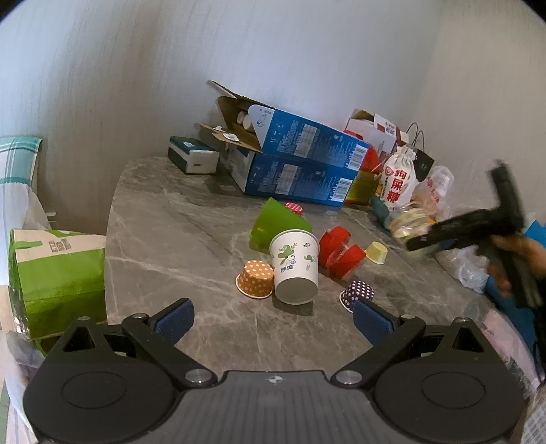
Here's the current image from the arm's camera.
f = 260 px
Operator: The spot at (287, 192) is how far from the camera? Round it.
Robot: 0.60m
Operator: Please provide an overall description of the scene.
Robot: A grey surface holds a group of small colourful objects, including green, red, white and dotted ones, with blue boxes and bags behind them. A black gripper is visible along the bottom edge, and a blurred dark mechanical arm reaches in from the right.
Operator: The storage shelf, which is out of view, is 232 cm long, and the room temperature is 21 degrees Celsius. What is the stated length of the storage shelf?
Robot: 232 cm
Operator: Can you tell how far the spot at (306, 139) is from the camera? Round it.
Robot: 0.53m
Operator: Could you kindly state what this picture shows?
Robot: The picture shows a grey work surface with several small colourful objects and some boxes, viewed from above a black gripper.
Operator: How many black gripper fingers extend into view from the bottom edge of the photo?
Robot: There are two black gripper fingers.
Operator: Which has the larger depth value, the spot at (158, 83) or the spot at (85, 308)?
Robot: The spot at (158, 83)
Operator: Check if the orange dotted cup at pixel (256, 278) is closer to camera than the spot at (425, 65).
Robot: Yes
